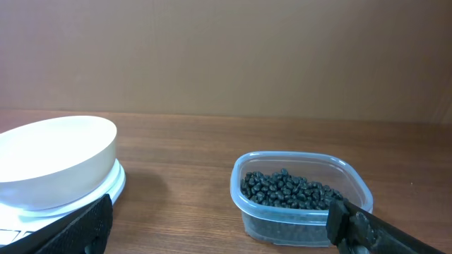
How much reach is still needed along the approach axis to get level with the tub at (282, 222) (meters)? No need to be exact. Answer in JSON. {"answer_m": 0.10}
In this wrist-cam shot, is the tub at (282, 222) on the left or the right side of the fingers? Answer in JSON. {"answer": "right"}
